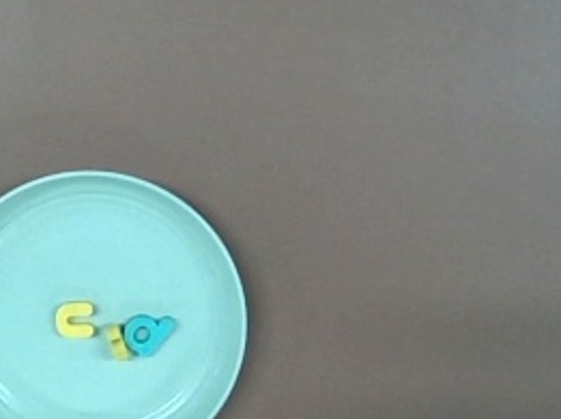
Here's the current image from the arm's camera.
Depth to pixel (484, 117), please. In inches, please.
around 21.8 inches

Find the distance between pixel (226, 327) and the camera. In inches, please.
around 21.1 inches

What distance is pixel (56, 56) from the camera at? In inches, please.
around 20.5 inches

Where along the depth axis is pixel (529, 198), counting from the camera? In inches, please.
around 22.2 inches

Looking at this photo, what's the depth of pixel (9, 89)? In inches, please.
around 20.4 inches

